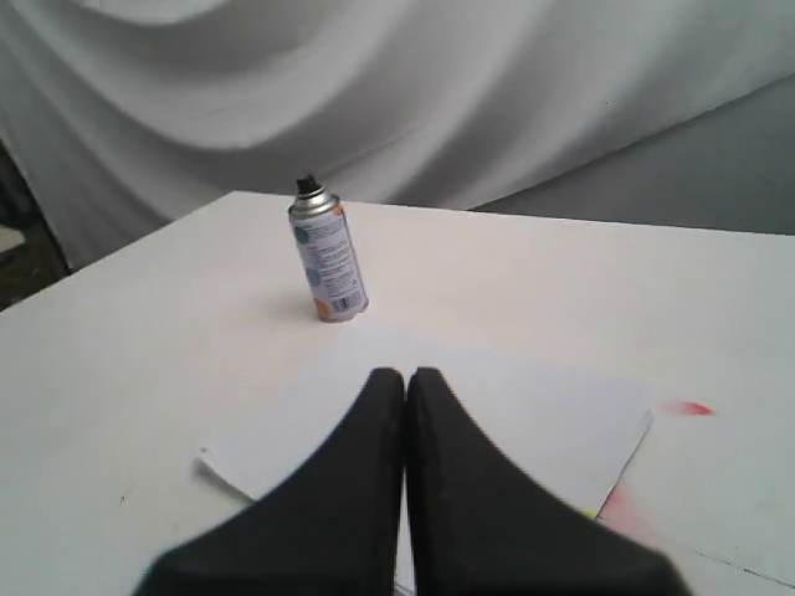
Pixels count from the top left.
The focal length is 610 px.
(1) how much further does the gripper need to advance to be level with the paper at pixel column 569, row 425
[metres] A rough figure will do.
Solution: 0.29 m
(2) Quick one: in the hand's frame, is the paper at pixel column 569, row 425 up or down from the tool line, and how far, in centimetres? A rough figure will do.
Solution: down 19 cm
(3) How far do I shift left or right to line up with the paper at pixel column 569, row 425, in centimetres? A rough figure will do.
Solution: right 13 cm
